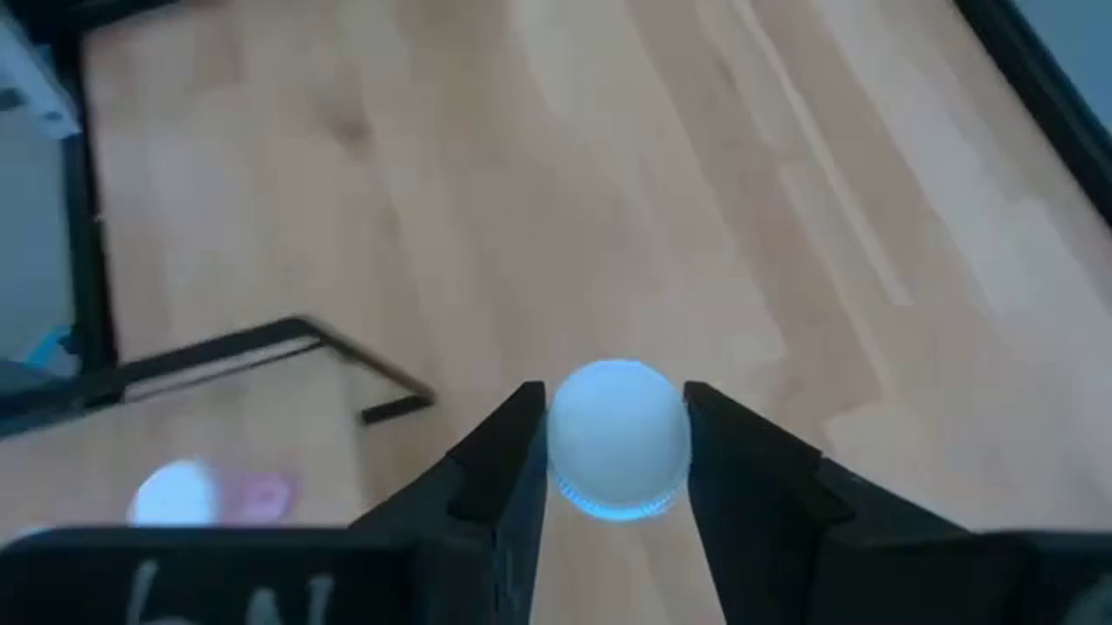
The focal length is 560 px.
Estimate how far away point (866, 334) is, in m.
0.387
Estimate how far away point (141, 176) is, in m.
0.472
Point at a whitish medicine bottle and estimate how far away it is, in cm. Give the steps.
Pixel: (615, 433)
Edge pixels: (619, 360), (619, 521)
Size in the image = 521 - 360 = 161 px
Real size: about 2.7 cm
Distance = focal length * real size / size in the image = 560 * 2.7 / 161 = 9.4 cm
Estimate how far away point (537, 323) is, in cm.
40.9
